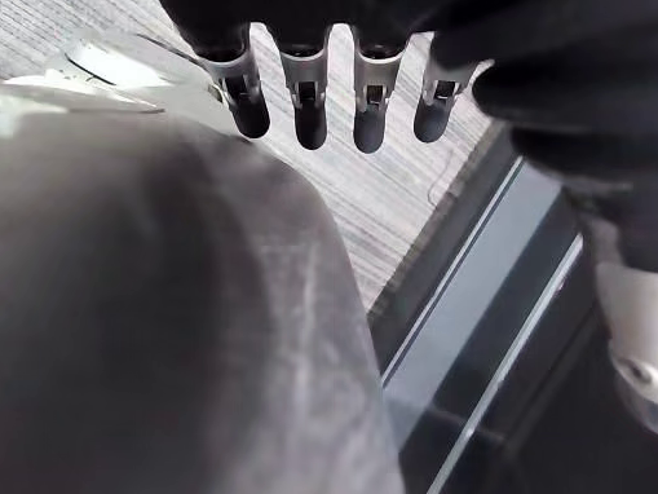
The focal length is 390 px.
Q: Give me the range from the camera to the spot at pixel (387, 248).
A. 127 centimetres B. 71 centimetres C. 228 centimetres D. 411 centimetres
A: B
Q: Determine the distance from the spot at pixel (450, 194) to the spot at pixel (387, 248).
A. 8 centimetres B. 16 centimetres
A: B
Q: Check which of the spot at pixel (308, 22) and the spot at pixel (317, 170) is farther from the camera.
A. the spot at pixel (308, 22) B. the spot at pixel (317, 170)
A: B
Q: Of the two, the spot at pixel (609, 370) and the spot at pixel (140, 226), which is closest to the camera?
A. the spot at pixel (609, 370) B. the spot at pixel (140, 226)
A: B
Q: Who's farther from the camera here, the spot at pixel (450, 194) or the spot at pixel (546, 70)?
A. the spot at pixel (546, 70) B. the spot at pixel (450, 194)
A: B
